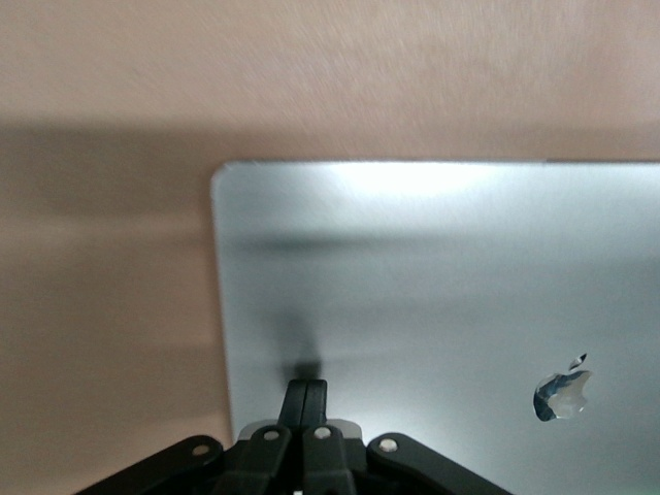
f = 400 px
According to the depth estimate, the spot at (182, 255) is 14.4 cm from the camera.
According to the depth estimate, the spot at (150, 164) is 13.2 cm from the camera.
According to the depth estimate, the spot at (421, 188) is 15.0 cm from the camera.
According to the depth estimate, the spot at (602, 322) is 18.9 cm from the camera.
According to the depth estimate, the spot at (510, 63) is 14.3 cm from the camera.
